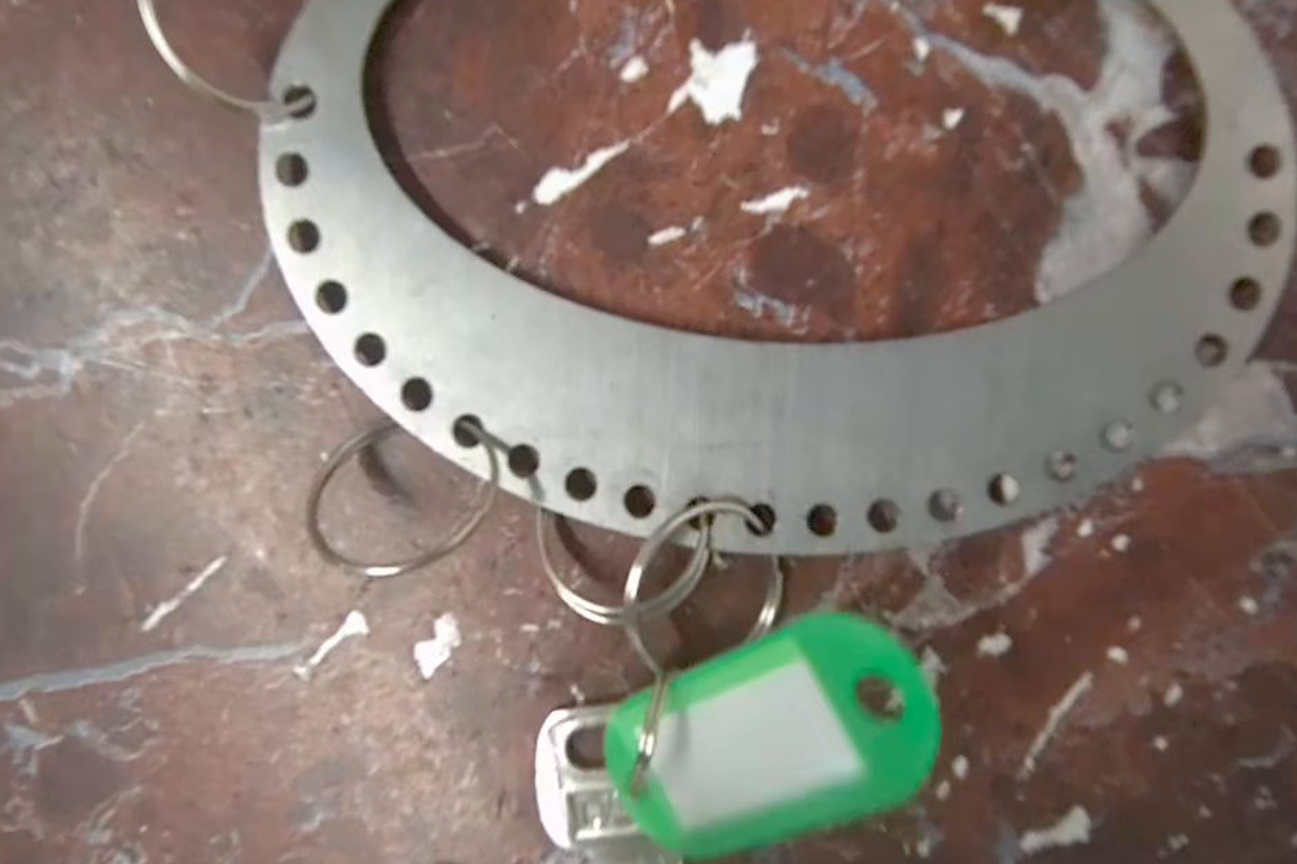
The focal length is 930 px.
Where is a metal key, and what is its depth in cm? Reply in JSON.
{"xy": [574, 794], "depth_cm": 13.0}
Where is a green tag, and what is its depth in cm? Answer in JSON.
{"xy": [795, 741], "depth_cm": 11.8}
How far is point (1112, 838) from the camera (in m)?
0.133
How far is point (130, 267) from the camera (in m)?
0.126
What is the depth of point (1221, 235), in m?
0.122
